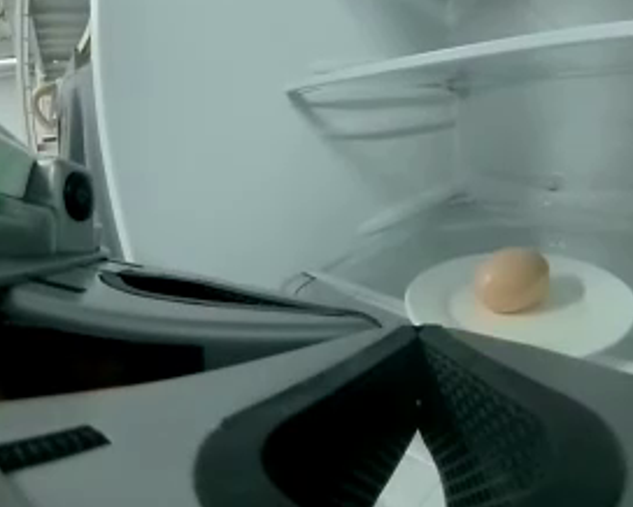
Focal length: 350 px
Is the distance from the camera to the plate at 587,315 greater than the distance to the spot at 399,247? no
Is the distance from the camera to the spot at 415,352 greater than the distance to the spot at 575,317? no
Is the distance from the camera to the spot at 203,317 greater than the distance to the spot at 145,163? no
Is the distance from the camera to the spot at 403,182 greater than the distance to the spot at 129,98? yes
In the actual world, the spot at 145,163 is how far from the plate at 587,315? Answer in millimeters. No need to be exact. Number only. 308
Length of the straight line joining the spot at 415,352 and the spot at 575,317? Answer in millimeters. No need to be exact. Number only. 153
